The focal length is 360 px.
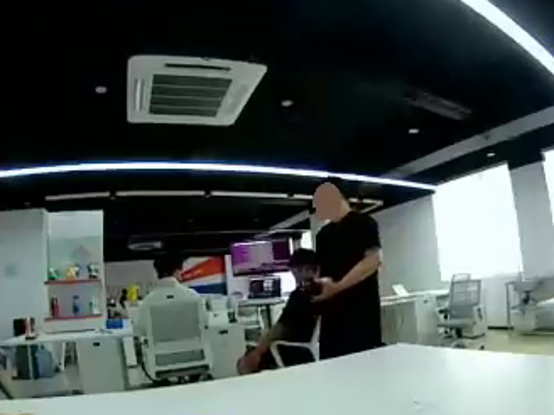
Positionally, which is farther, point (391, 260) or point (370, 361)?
point (391, 260)

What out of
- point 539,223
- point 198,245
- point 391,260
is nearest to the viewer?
point 539,223

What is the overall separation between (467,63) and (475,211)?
3.12 m

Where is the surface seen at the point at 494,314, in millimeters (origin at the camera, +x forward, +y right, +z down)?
(4282, 3099, 1465)

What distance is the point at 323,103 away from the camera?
338.3cm

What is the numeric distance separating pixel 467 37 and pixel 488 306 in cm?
381.6

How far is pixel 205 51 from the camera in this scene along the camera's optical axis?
215.7 centimetres

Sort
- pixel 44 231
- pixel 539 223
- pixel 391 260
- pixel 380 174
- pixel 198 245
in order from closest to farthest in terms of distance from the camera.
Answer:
pixel 44 231, pixel 539 223, pixel 380 174, pixel 198 245, pixel 391 260

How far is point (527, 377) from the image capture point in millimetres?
609

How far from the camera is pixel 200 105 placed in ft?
8.73

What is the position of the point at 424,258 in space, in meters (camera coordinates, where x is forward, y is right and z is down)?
(5.837, 2.575, 0.862)

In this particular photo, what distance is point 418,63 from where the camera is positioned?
2.72m

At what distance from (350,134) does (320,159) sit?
2.505ft

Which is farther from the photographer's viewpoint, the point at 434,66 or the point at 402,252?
the point at 402,252

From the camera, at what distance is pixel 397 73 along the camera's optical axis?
2879 mm

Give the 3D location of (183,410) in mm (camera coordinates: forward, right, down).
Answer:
(723, -236, 463)

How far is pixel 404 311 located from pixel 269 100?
9.549 ft

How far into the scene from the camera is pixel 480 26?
2181 millimetres

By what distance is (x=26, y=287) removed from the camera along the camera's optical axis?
10.870 feet

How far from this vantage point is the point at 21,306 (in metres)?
3.19

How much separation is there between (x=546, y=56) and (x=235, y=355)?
3.56 meters

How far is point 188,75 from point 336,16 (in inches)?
41.54

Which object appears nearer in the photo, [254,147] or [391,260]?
[254,147]
